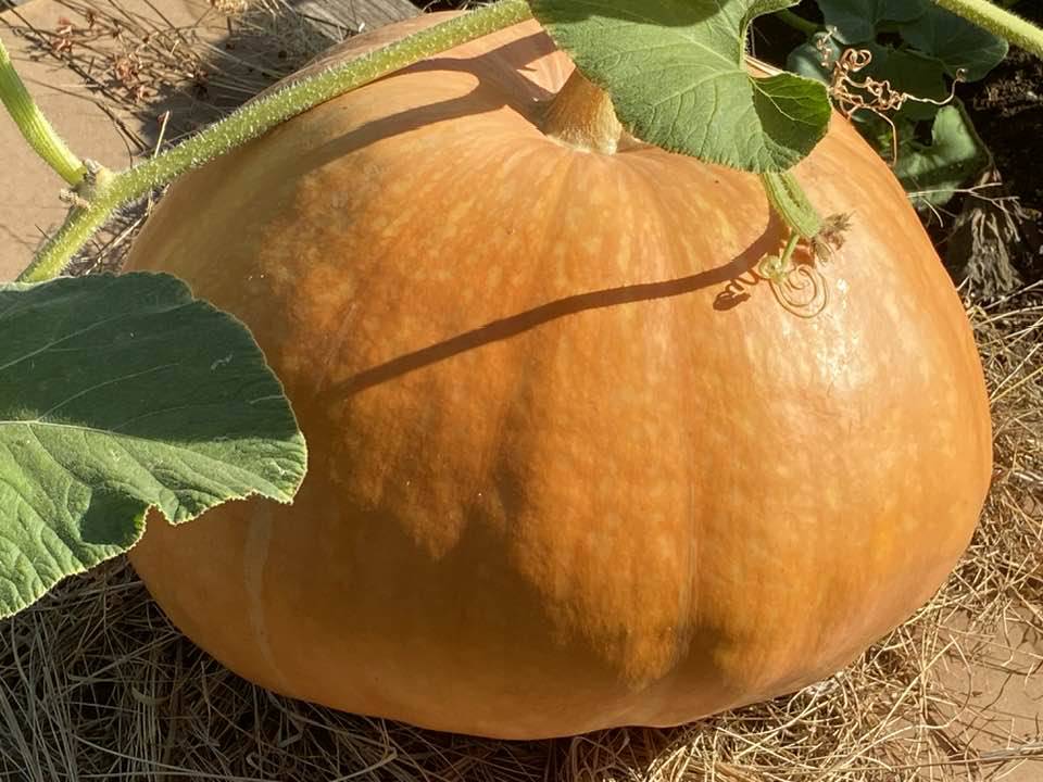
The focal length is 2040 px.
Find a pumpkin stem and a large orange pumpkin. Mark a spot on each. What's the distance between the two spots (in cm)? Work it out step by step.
Pumpkin stem: at (583, 117), depth ≈ 137.0 cm
Large orange pumpkin: at (566, 415), depth ≈ 127.3 cm
Difference in the image plane ≈ 19.9 cm
Depth difference = 137.0 − 127.3 = 9.7 cm
Straight-line distance = √(difference in the image plane² + depth difference²) = √(19.9² + 9.7²) = 22.1 cm
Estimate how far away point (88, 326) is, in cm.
116.9
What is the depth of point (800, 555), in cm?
130.8
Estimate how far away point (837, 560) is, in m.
1.320
